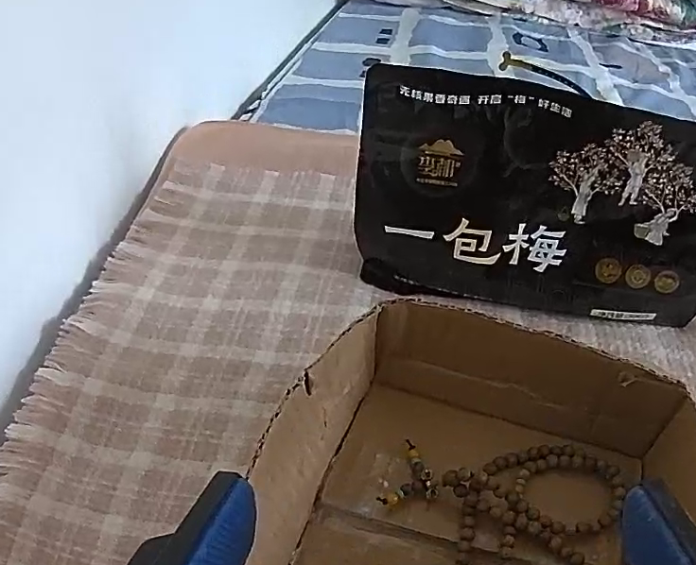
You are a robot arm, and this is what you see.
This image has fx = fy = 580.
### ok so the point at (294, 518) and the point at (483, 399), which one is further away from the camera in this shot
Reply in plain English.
It would be the point at (483, 399).

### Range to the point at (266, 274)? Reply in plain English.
Maybe 39.2 centimetres.

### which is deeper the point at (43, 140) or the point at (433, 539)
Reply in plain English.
The point at (43, 140) is further.

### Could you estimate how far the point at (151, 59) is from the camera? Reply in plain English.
44.7 centimetres.

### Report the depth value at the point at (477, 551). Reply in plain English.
Looks like 23.4 centimetres.

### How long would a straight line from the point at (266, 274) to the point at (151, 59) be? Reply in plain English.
approx 22.1 centimetres

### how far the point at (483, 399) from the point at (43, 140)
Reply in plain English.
Roughly 30.9 centimetres in a straight line.

